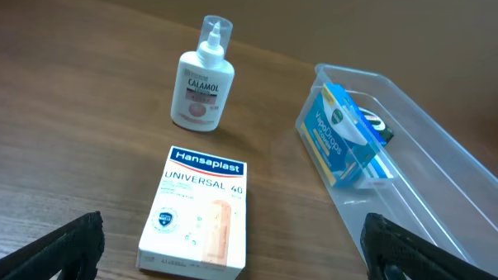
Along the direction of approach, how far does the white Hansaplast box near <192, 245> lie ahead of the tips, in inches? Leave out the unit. 2.9
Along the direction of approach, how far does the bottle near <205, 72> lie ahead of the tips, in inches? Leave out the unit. 8.5
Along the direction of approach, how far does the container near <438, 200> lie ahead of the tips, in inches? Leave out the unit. 6.6
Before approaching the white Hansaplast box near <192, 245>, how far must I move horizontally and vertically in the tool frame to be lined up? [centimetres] left 3.1, down 9.5
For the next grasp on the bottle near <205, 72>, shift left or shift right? left
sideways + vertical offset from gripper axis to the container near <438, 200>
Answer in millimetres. right 233, down 130
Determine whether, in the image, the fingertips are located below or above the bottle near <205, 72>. below
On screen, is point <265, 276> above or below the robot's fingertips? below
